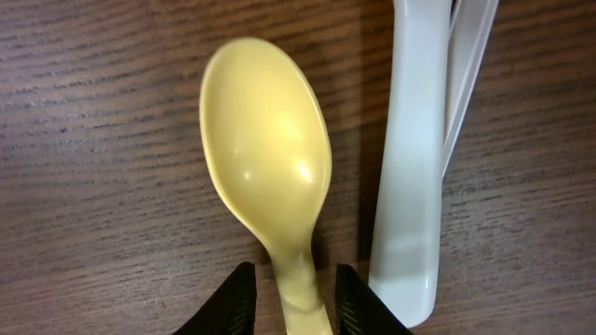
Find the depth of the spot at 575,179. [m]
Approx. 0.095 meters.

Find the depth of the spot at 378,73. [m]
Approx. 0.082 meters.

Find the depth of the spot at 90,248. [m]
Approx. 0.098 meters.

Find the depth of the spot at 346,33. [m]
Approx. 0.078 meters.

Find the depth of the spot at 234,140. [m]
Approx. 0.080 meters.

Find the depth of the spot at 124,304. [m]
Approx. 0.106 meters.

